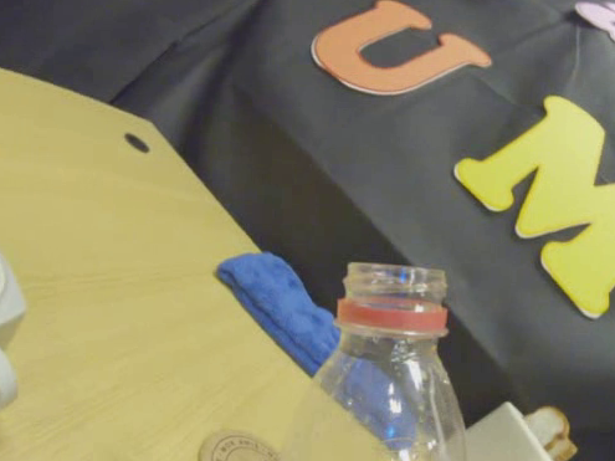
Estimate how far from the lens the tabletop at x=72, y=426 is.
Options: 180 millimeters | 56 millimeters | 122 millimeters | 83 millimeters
180 millimeters
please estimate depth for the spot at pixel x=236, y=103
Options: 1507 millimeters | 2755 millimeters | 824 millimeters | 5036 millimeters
824 millimeters
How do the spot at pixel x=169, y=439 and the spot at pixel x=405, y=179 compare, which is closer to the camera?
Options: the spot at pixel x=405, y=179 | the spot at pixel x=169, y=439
the spot at pixel x=169, y=439
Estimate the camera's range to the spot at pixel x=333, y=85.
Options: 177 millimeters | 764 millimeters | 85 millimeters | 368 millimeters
764 millimeters
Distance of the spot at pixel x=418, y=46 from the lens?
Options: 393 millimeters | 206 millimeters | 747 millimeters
747 millimeters
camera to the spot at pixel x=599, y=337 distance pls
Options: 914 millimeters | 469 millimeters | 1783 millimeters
469 millimeters
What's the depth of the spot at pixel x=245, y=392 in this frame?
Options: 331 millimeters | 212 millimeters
331 millimeters
